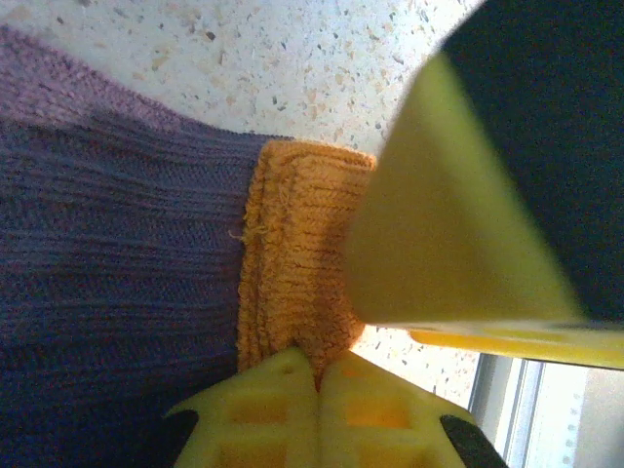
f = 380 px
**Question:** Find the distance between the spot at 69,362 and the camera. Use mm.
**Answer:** I'd say 75 millimeters.

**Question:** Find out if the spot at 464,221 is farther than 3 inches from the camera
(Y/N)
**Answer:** N

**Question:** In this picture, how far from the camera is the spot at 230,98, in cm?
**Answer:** Maybe 9.6 centimeters.

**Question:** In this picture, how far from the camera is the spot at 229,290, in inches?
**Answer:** Maybe 3.8 inches.

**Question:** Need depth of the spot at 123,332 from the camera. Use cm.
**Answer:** Maybe 8.1 centimeters.

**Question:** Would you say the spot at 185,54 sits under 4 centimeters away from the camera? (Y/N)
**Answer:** N

